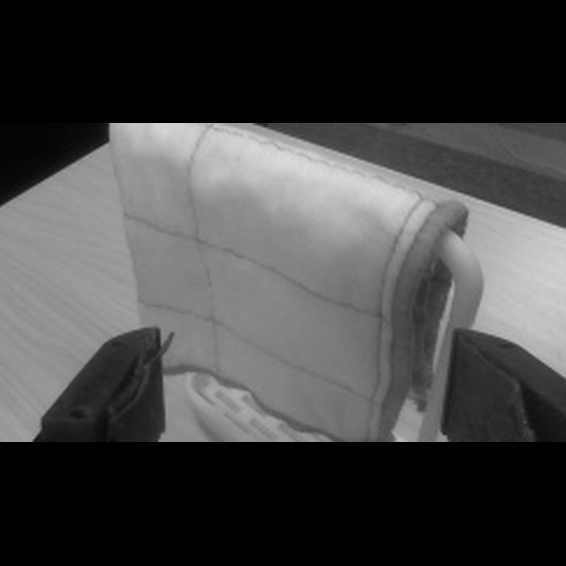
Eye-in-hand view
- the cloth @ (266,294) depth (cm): 18.7
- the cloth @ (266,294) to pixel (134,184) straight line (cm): 7.0
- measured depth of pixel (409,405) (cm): 31.8
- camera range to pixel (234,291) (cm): 20.1
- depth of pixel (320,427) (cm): 21.8
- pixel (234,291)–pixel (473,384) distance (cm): 12.6
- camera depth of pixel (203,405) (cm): 30.2
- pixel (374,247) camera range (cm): 14.4
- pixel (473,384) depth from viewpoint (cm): 8.7
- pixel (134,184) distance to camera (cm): 20.2
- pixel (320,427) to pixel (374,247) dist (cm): 10.4
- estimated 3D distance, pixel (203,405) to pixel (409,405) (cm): 12.9
